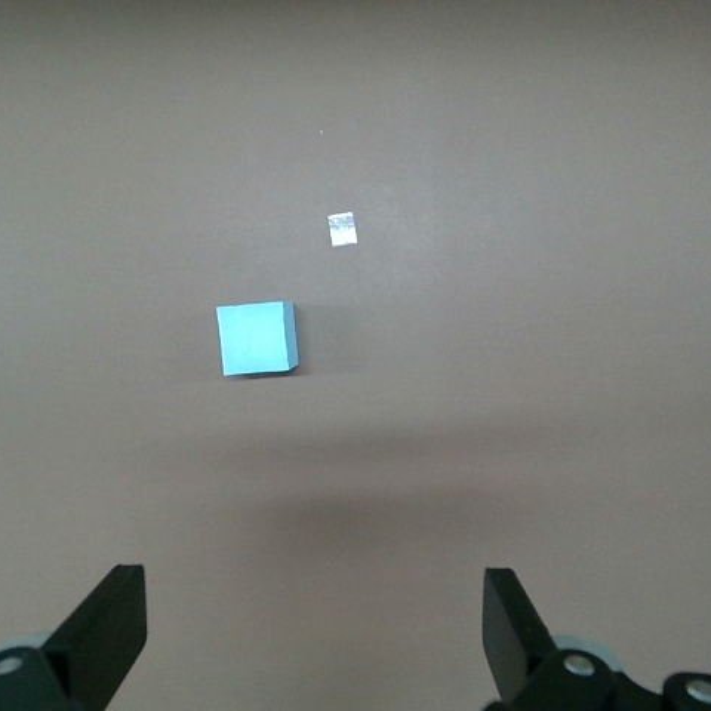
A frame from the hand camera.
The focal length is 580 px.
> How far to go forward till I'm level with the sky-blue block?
0.340 m
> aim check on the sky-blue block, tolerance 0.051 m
nope
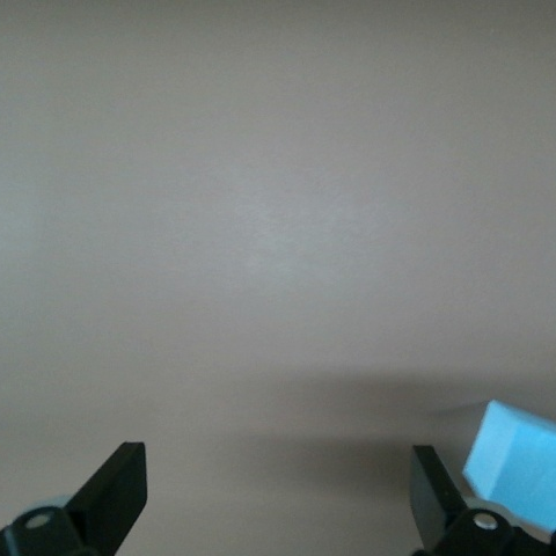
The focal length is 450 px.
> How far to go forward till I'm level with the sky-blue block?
0.101 m
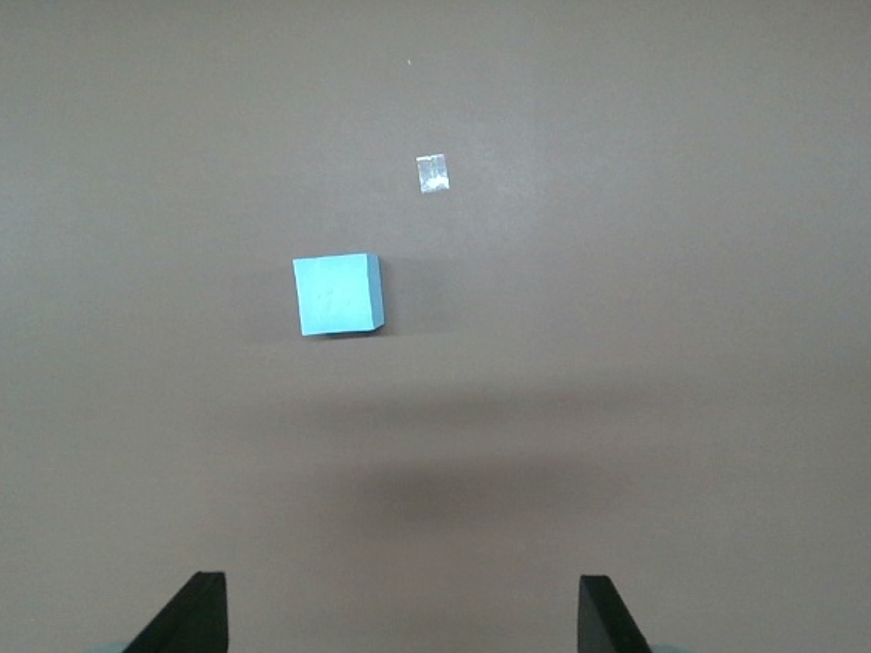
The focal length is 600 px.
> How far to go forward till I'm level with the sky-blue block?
0.314 m
